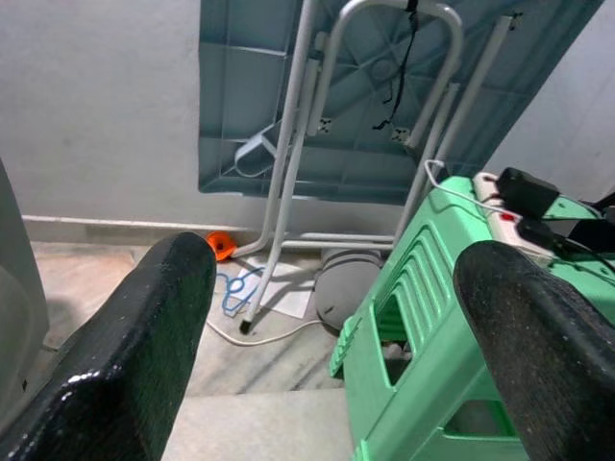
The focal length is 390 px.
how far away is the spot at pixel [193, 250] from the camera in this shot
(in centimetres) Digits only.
8.9
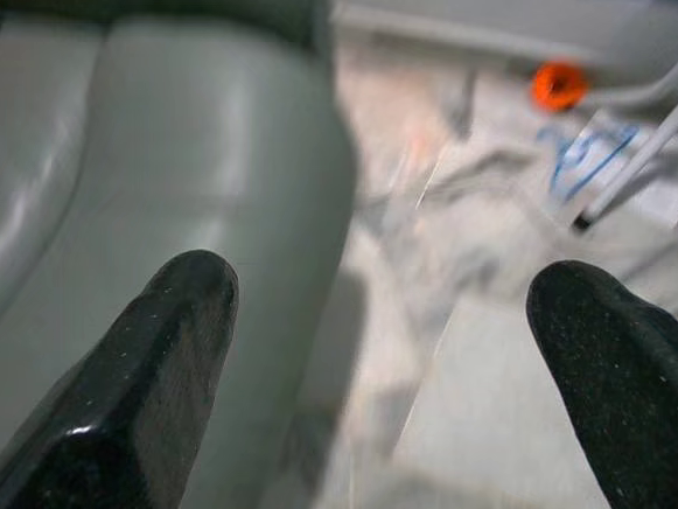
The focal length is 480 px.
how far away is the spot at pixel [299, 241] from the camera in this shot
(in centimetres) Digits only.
42.2
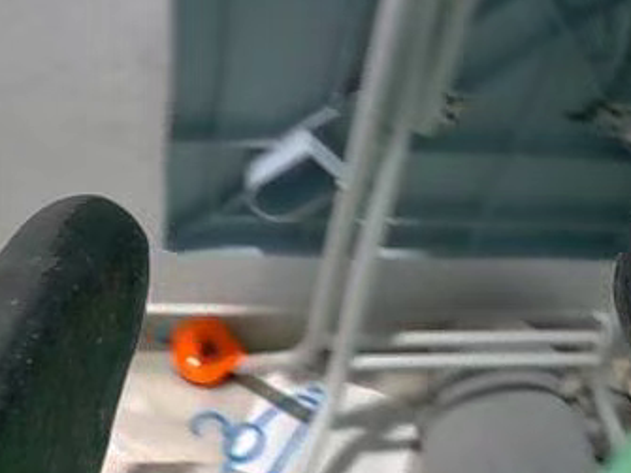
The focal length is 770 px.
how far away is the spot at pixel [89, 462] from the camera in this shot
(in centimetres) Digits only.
8.4
